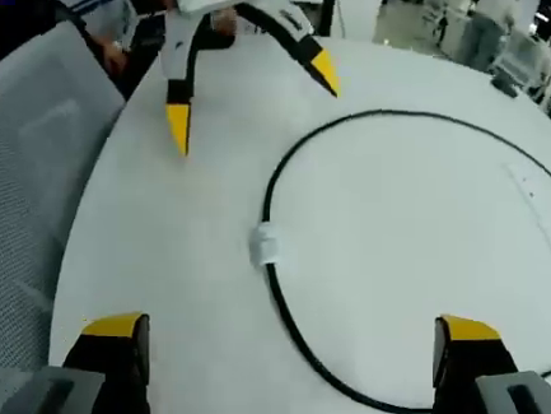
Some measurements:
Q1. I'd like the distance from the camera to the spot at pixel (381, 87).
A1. 36.2 centimeters

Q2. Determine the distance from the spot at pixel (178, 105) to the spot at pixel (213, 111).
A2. 8.7 centimeters

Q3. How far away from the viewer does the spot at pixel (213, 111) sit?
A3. 29.4 centimeters

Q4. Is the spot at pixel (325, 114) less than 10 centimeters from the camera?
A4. no

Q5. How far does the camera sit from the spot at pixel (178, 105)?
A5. 21.1 centimeters

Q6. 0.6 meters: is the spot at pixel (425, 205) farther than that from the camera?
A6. no

